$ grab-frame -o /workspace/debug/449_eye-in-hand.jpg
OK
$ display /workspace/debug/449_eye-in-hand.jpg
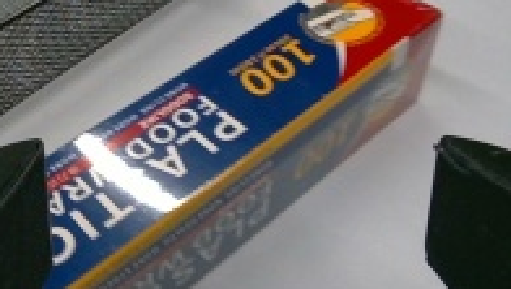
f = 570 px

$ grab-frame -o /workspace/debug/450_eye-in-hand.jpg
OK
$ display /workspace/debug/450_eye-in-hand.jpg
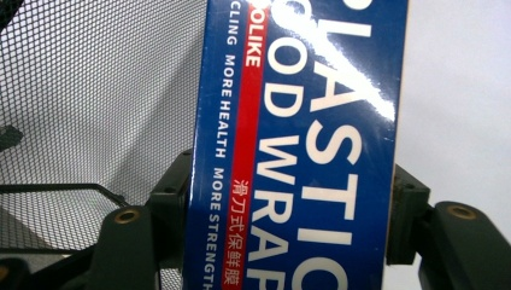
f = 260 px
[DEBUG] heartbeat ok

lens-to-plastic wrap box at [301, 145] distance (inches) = 2.5
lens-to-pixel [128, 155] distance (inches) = 11.5
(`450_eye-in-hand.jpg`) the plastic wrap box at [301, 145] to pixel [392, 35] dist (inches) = 1.4
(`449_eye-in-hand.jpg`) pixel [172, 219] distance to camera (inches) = 7.3
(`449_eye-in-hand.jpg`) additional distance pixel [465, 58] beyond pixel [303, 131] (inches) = 4.1
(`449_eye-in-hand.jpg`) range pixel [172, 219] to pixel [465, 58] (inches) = 8.3
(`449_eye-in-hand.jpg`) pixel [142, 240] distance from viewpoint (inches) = 7.1
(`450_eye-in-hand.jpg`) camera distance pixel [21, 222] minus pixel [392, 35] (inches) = 9.3
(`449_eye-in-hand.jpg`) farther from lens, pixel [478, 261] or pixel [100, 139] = pixel [100, 139]
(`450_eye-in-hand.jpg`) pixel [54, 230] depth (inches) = 11.6
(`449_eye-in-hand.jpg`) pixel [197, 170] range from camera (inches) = 7.8
